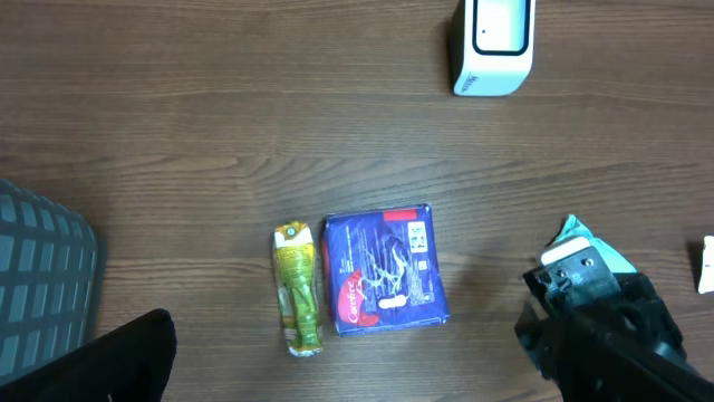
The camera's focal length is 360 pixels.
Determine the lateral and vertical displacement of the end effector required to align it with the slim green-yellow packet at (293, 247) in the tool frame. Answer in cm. left 6.8 and down 13.6
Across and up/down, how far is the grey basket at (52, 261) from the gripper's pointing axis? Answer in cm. left 26.8 and down 11.3
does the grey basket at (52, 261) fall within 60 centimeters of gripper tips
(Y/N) Y
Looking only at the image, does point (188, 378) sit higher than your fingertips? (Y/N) N
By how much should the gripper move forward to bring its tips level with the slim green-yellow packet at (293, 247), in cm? 24.8
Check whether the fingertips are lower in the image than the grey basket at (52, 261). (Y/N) Y
